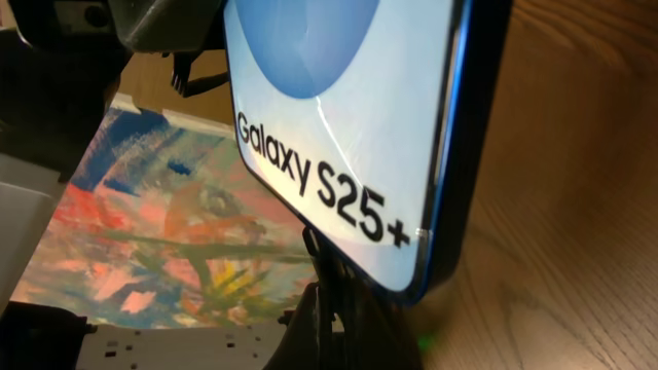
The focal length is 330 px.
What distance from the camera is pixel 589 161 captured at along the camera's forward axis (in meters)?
0.295

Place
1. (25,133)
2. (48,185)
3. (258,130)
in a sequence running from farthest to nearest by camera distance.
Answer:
(48,185) → (25,133) → (258,130)

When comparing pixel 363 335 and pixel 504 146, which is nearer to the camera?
pixel 363 335

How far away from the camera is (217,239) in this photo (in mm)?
1078

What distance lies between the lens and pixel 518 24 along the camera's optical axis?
0.383 metres

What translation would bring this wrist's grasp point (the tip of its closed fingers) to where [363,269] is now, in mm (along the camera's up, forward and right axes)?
(20, -38, 7)

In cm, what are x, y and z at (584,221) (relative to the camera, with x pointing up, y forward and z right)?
(-3.4, 29.0, 22.7)

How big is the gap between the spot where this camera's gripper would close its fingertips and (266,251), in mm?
1114

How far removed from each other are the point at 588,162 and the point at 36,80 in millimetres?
399

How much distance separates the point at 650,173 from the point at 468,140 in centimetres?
32.4

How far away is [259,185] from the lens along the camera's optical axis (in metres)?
0.972

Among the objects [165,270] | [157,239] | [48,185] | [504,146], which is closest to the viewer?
[48,185]

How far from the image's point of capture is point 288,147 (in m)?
0.071

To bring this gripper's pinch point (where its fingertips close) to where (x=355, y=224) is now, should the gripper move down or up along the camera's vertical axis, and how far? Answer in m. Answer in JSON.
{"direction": "up", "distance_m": 0.028}

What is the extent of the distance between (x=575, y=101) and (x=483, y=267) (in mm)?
189

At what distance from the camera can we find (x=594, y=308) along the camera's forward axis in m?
0.273

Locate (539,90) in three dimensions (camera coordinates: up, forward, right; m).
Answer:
(0.097, 0.348, 0.224)

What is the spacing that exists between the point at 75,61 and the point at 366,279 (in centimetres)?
17.8

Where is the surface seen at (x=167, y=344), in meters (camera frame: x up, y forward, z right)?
(-0.155, 0.318, -0.152)

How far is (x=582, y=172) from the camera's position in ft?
0.980

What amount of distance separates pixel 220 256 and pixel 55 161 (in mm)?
1007

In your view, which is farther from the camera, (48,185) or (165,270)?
(165,270)

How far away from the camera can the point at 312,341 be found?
0.066m

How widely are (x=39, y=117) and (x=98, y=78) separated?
0.035 m

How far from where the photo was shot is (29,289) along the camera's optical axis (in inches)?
40.09

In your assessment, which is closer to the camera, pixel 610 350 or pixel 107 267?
pixel 610 350

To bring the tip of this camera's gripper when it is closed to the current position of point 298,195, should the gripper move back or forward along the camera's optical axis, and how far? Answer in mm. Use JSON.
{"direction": "back", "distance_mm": 23}
